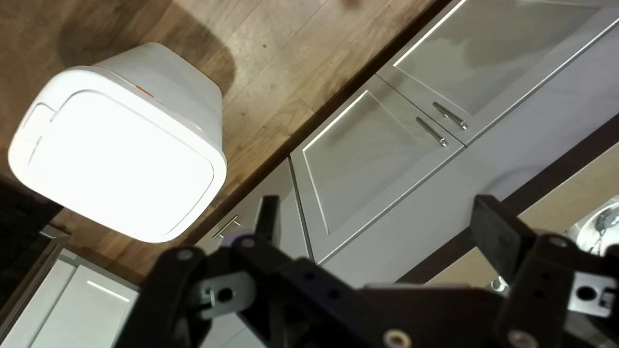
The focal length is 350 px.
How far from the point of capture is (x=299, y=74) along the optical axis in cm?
129.6

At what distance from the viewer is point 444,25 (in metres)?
1.134

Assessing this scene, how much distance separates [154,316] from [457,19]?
1240 mm

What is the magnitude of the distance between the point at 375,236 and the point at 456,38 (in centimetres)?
66.0

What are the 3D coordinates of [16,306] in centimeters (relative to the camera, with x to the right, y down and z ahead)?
(-91.2, 40.8, 110.0)

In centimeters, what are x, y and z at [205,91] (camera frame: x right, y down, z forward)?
(-32.5, -25.8, 109.3)

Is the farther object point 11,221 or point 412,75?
point 11,221

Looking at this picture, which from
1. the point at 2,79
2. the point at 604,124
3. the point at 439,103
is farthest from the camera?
the point at 2,79

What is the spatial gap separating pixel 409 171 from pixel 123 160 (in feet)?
2.024

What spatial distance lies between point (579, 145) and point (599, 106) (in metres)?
0.080

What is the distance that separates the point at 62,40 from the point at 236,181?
2.454 feet

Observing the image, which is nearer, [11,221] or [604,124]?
[604,124]

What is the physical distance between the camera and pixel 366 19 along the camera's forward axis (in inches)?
48.69

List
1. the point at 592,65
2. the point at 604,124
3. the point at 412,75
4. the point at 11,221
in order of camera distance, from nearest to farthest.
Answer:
the point at 604,124 → the point at 592,65 → the point at 412,75 → the point at 11,221

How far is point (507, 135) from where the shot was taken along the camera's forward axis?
2.190ft

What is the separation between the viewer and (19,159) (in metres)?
0.723

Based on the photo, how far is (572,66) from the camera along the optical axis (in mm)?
658

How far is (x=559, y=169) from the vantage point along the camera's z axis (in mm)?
553

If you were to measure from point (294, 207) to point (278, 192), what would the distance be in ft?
0.522

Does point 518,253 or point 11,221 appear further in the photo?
point 11,221

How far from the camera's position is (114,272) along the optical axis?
153.5cm

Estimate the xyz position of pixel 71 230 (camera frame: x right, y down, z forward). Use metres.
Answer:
(-0.948, 0.219, 1.406)

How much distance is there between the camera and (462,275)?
60.1 centimetres
